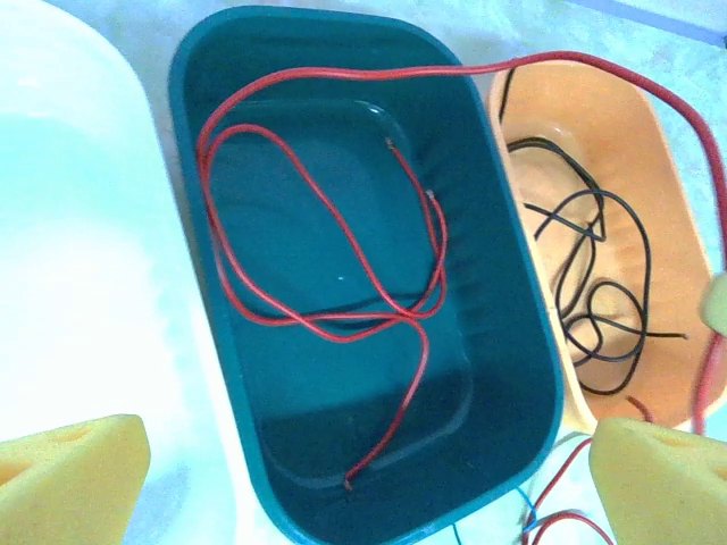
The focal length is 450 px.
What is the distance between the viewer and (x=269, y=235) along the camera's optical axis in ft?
0.810

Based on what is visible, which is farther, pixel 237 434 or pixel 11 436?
pixel 11 436

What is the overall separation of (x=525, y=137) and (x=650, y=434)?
30.8 centimetres

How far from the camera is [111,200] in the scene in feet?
0.701

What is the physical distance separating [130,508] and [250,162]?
0.196 metres

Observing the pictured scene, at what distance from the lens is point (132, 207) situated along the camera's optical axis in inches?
8.37

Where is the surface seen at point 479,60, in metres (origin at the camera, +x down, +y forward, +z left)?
(-0.168, 0.352, -0.092)

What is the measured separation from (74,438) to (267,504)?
10.3 centimetres

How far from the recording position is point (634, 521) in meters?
0.079

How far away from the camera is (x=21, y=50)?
0.177 m

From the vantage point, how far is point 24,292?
0.195 metres

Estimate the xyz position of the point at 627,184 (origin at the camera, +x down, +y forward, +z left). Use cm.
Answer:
(-6.8, 34.4, -20.5)

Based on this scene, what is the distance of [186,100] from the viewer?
198 millimetres

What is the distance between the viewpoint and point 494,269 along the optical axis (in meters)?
0.256

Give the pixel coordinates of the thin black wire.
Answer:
(598, 195)

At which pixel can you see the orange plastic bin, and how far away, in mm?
[648,148], 327 mm

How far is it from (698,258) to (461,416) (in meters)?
0.207

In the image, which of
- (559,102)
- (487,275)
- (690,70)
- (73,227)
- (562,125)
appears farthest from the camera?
(690,70)

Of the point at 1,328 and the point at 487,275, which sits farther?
the point at 487,275
